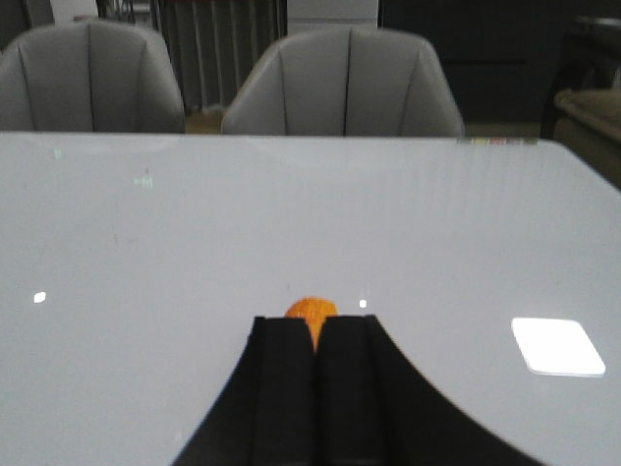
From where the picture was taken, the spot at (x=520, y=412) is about 0.33 m away.
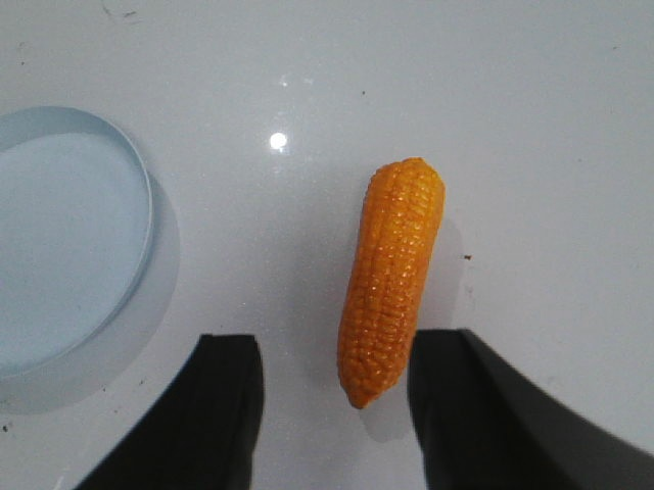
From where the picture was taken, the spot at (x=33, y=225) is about 0.35 m away.
